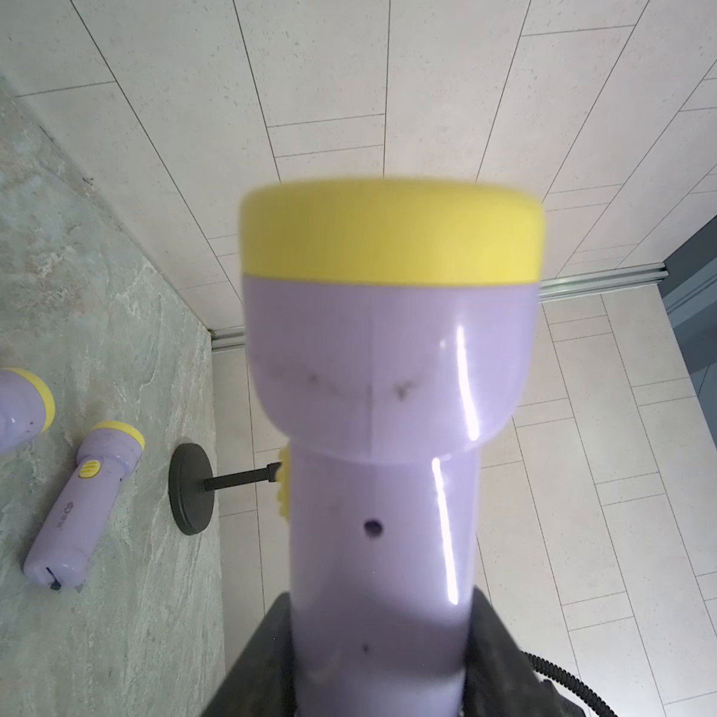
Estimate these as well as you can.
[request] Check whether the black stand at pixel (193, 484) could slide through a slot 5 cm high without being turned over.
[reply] yes
